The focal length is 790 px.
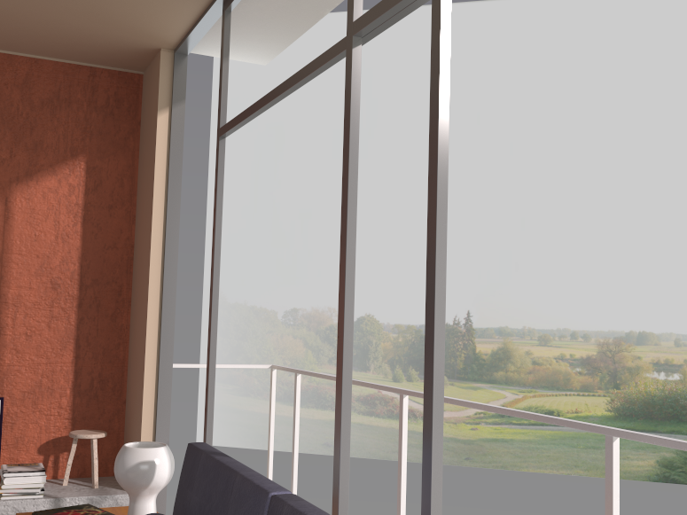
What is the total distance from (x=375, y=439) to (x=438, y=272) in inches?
788

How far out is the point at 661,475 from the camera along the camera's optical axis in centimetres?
1981

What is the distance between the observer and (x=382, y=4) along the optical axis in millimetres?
2504

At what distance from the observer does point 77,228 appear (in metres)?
5.41

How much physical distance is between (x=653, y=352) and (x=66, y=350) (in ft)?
58.2

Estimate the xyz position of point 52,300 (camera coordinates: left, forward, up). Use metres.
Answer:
(1.99, 5.31, -0.30)

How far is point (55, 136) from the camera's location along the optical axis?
212 inches

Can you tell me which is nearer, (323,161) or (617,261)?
(617,261)

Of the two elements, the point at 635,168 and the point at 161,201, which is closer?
the point at 161,201

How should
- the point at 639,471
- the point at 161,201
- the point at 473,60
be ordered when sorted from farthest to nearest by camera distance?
the point at 473,60 → the point at 639,471 → the point at 161,201

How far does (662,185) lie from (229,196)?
11886mm

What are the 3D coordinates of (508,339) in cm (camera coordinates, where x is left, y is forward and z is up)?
(-435, 2098, -215)

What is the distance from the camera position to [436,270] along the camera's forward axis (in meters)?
2.20

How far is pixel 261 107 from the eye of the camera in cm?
364

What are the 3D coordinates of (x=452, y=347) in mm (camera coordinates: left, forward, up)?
(-2927, 21304, -2432)

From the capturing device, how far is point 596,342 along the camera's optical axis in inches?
805

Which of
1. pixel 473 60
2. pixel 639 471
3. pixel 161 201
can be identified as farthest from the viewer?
pixel 473 60

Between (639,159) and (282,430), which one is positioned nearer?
(639,159)

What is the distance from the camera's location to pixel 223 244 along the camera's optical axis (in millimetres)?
23165

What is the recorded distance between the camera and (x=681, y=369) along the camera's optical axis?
65.3 ft

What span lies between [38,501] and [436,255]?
11.6 ft

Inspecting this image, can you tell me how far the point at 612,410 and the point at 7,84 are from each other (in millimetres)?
18210

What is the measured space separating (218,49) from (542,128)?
17329 millimetres
